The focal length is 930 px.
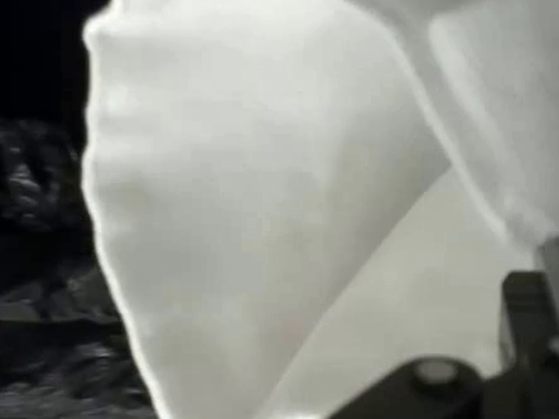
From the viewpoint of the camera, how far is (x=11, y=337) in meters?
0.430

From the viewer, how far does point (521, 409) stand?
0.394 ft

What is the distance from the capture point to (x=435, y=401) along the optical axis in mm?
113

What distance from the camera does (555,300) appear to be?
143 millimetres

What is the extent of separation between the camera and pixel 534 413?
112 mm
